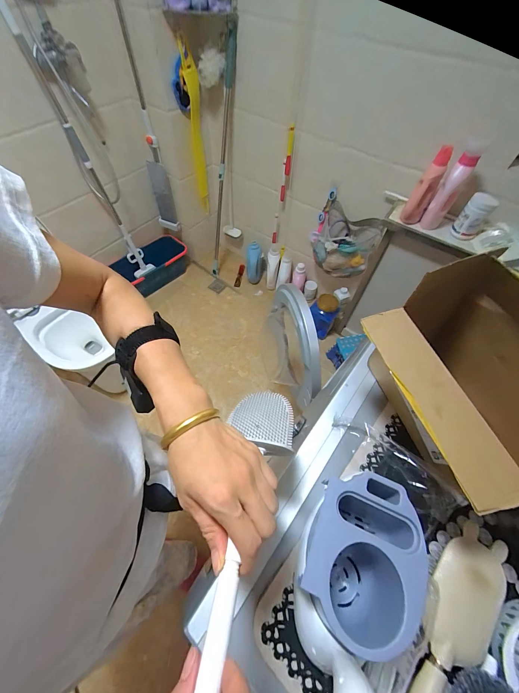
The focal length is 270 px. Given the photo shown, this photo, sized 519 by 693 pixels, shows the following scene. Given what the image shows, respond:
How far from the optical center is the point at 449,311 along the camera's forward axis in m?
0.38

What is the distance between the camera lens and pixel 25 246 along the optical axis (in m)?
0.20

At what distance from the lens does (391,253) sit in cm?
125.3

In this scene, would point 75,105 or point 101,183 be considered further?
point 101,183

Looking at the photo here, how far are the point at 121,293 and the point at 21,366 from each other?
159mm

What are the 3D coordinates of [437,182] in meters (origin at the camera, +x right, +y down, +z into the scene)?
(0.630, -0.578, 0.941)

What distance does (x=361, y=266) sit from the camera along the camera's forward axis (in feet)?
4.65

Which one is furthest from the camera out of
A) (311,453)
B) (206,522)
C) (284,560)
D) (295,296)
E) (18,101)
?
(18,101)

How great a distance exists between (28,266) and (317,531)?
0.36 metres

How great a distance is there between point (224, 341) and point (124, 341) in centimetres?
136.3

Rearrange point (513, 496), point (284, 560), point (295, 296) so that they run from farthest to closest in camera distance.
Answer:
point (295, 296), point (284, 560), point (513, 496)

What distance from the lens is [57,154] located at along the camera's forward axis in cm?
122.6

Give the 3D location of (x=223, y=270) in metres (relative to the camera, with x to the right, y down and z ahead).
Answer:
(-0.263, -0.553, 1.947)

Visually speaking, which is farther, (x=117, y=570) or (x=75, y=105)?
(x=75, y=105)

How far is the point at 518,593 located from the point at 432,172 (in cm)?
112.1

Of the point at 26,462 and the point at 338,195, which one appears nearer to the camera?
the point at 26,462

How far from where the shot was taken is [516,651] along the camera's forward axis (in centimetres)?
27.4

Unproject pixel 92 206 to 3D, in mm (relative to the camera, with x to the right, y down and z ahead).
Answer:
(-872, -728, 1391)

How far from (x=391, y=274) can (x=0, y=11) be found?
1.75 metres

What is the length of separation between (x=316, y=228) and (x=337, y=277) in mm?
307

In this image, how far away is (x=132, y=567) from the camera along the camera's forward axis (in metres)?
0.32

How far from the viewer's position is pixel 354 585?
325 millimetres

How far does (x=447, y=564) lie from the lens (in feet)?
1.04
